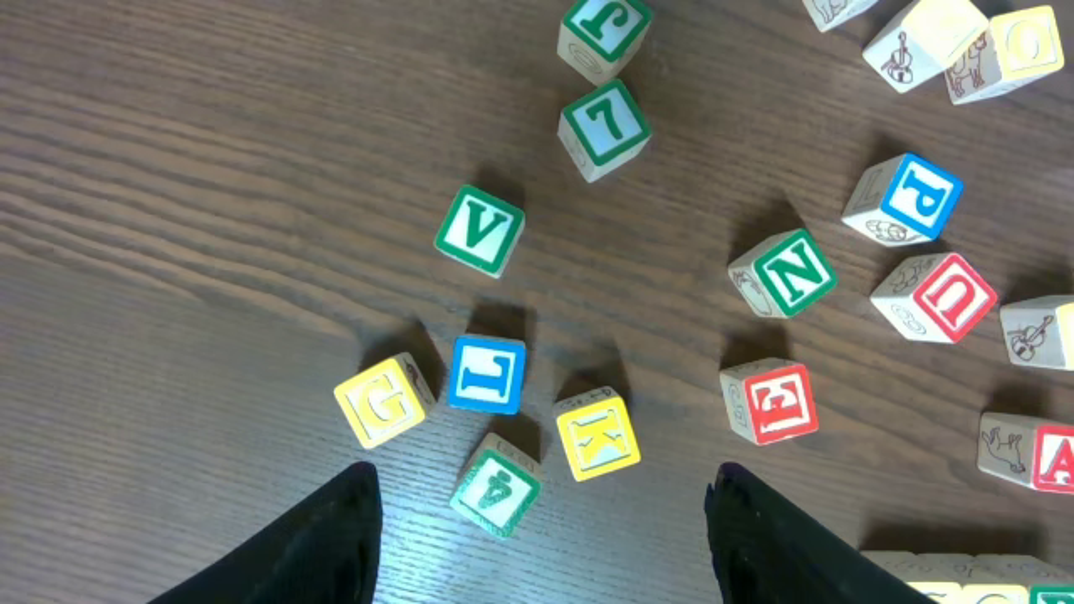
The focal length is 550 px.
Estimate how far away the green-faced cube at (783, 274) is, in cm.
23.8
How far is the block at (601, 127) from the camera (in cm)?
23.9
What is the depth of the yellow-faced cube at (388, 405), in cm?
23.1
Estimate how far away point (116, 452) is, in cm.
25.7
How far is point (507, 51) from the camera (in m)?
0.265
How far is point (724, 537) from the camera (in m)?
0.087
